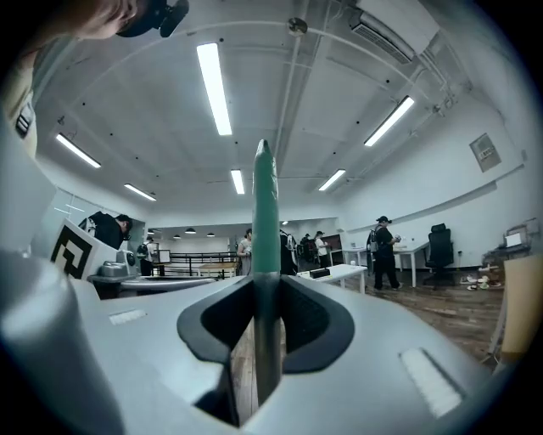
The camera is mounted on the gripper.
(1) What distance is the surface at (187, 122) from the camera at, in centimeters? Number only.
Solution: 200.4
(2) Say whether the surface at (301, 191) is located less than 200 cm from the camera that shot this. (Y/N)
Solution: N.
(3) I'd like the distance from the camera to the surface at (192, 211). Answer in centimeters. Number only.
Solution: 449.8
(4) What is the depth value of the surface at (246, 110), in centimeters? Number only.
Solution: 199.4
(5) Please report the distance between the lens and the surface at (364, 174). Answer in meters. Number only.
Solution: 3.504
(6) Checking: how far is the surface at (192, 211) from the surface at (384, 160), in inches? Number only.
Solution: 257.6
